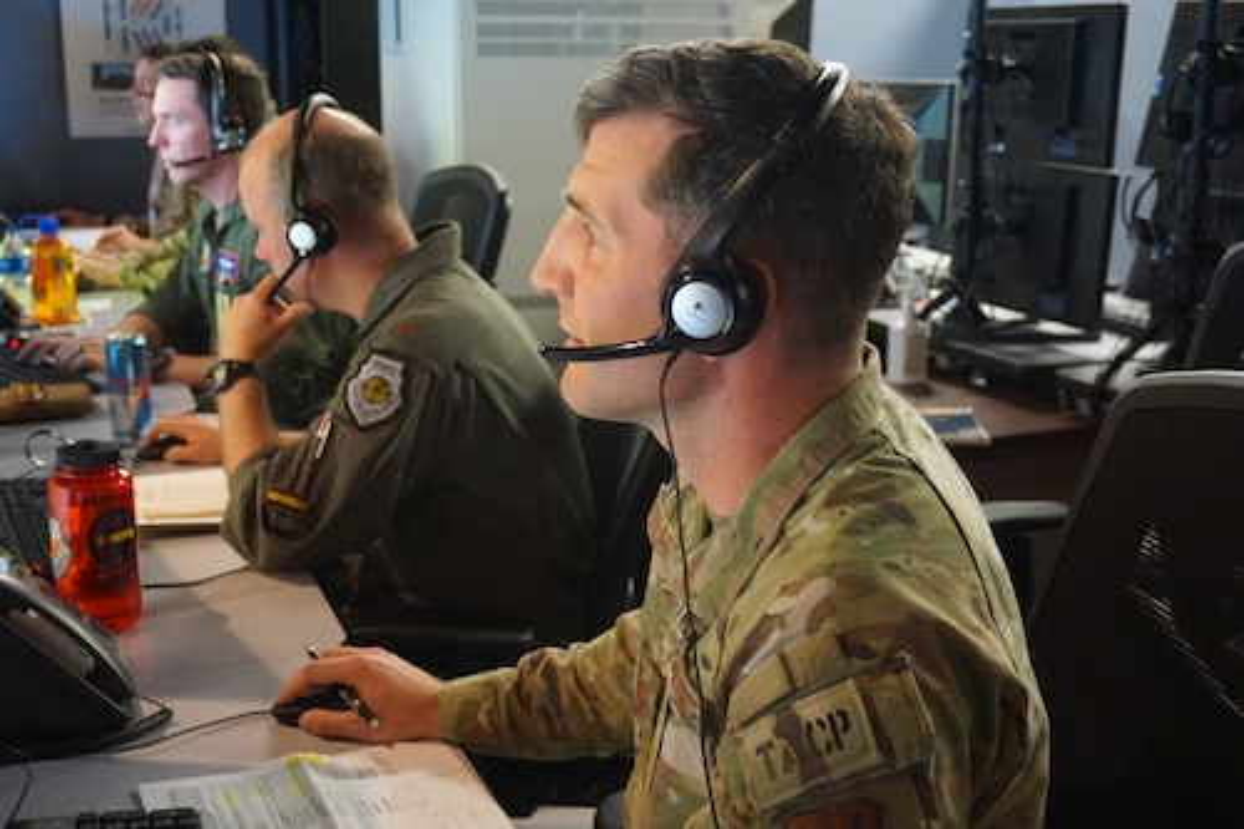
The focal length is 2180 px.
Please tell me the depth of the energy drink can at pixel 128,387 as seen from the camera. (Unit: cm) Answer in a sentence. Along the camera's viewing axis, the energy drink can at pixel 128,387 is 258 centimeters out.
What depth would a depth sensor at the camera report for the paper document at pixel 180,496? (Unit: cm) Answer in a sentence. From the viewpoint of this photo, the paper document at pixel 180,496 is 238 centimeters away.
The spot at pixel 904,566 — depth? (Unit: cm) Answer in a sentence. Looking through the camera, the spot at pixel 904,566 is about 157 centimeters away.
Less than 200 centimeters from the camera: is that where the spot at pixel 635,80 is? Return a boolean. true
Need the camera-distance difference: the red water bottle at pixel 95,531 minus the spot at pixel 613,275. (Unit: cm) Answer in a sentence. With the spot at pixel 613,275 set to zero depth, the red water bottle at pixel 95,531 sits at 29 centimeters.
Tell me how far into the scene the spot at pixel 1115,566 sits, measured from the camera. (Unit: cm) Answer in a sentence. In this image, the depth of the spot at pixel 1115,566 is roughly 182 centimeters.
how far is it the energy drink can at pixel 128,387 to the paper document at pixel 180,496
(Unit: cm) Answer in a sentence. The actual distance between the energy drink can at pixel 128,387 and the paper document at pixel 180,496 is close to 26 centimeters.
